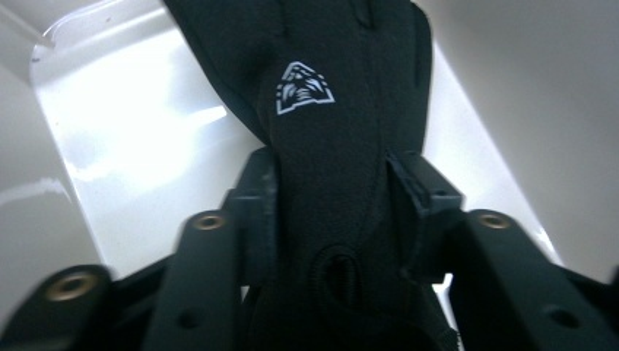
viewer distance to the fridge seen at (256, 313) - not found
spatial distance the spot at (81, 189) to the spot at (251, 139) - 0.073m
Euclidean distance the spot at (314, 87) to the white emblem seen at (304, 88) - 0.003m
